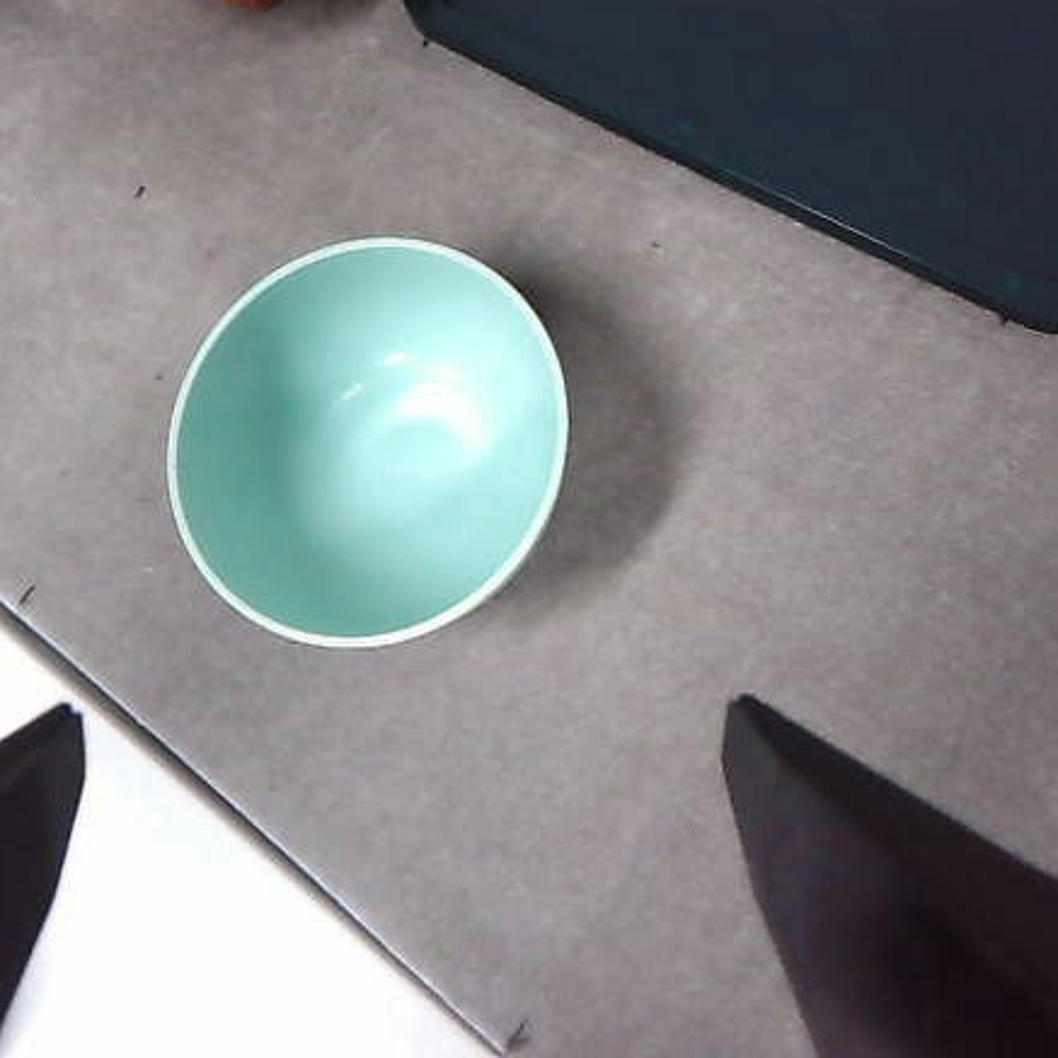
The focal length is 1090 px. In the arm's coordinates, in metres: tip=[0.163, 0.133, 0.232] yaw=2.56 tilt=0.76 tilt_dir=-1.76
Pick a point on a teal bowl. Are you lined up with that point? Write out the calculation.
Teal bowl: at (369, 439)
Where the gripper would land if lowered straight down: (652, 798)
Offset right in the picture: about -0.085 m
Offset up in the picture: about 0.115 m
Picture right, in the arm's axes = (cos(yaw), sin(yaw)) = (cos(2.56), sin(2.56)) = (-0.836, 0.549)
Picture up, in the arm's axes = (-sin(yaw), cos(yaw)) = (-0.549, -0.836)
Move = offset right * picture right + offset up * picture up = -0.085 * (-0.836, 0.549) + 0.115 * (-0.549, -0.836) = (0.008, -0.143) m
Goal = tip + move = (0.163, 0.133) + (0.008, -0.143) = (0.171, -0.010) m
Length of the move = sqrt(0.008^2 + (-0.143)^2) = 0.143 m
Lined up (within 0.02 m)? 0.143 >= 0.02, so no
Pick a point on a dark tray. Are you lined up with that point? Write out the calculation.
Dark tray: at (821, 69)
Where the gripper would land if lowered straight down: (652, 798)
Offset right in the picture: about 0.067 m
Offset up in the picture: about 0.221 m
Picture right, in the arm's axes = (cos(yaw), sin(yaw)) = (cos(2.56), sin(2.56)) = (-0.836, 0.549)
Picture up, in the arm's axes = (-sin(yaw), cos(yaw)) = (-0.549, -0.836)
Move = offset right * picture right + offset up * picture up = 0.067 * (-0.836, 0.549) + 0.221 * (-0.549, -0.836) = (-0.177, -0.148) m
Goal = tip + move = (0.163, 0.133) + (-0.177, -0.148) = (-0.014, -0.015) m
Length of the move = sqrt((-0.177)^2 + (-0.148)^2) = 0.231 m
Lined up (within 0.02 m)? 0.231 >= 0.02, so no
